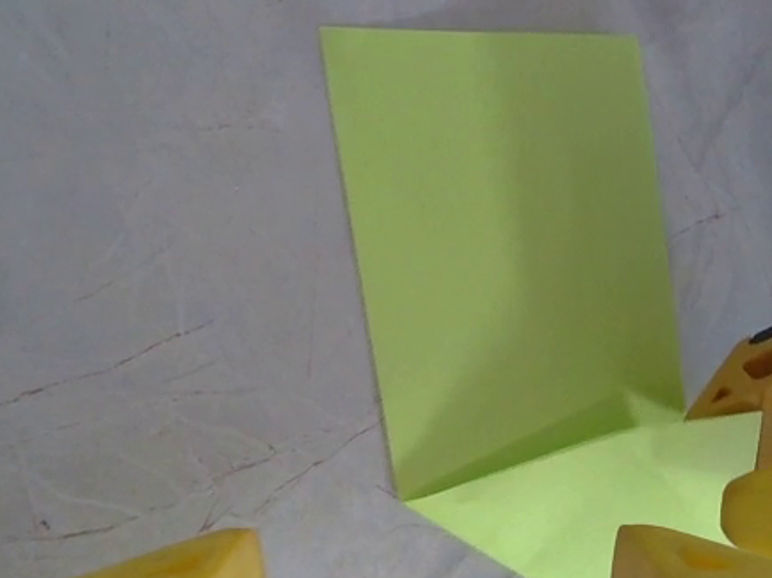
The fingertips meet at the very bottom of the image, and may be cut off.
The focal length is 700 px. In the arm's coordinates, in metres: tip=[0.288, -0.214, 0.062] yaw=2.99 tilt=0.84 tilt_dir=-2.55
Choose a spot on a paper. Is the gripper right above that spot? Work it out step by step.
Paper: at (495, 152)
Going straight down, the gripper lands at: (284, 509)
Offset right in the image ≈ 0.050 m
Offset up in the image ≈ 0.074 m
Image right, in the arm's axes = (cos(yaw), sin(yaw)) = (cos(2.99), sin(2.99)) = (-0.989, 0.151)
Image up, in the arm's axes = (-sin(yaw), cos(yaw)) = (-0.151, -0.989)
Move = offset right * image right + offset up * image up = 0.050 * (-0.989, 0.151) + 0.074 * (-0.151, -0.989) = (-0.061, -0.066) m
Target = tip + move = (0.288, -0.214) + (-0.061, -0.066) = (0.227, -0.280) m
Distance to move = sqrt((-0.061)^2 + (-0.066)^2) = 0.090 m
Lined up (within 0.02 m)? 0.090 >= 0.02, so no
